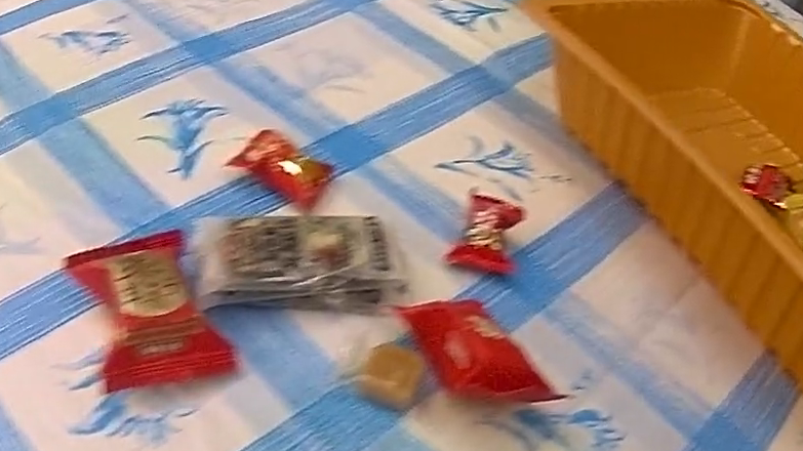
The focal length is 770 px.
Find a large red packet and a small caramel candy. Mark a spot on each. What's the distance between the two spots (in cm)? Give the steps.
Large red packet: pixel (165, 341), depth ≈ 27.6 cm
Small caramel candy: pixel (393, 373), depth ≈ 28.7 cm
Gap across the image ≈ 8.5 cm
Depth gap = 28.7 − 27.6 = 1.1 cm
Total distance = √(gap across the image² + depth gap²) = √(8.5² + 1.1²) = 8.6 cm
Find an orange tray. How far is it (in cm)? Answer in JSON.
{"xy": [684, 86], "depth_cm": 45.6}
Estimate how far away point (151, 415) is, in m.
0.28
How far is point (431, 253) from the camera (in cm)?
34.6
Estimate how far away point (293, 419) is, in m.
0.28
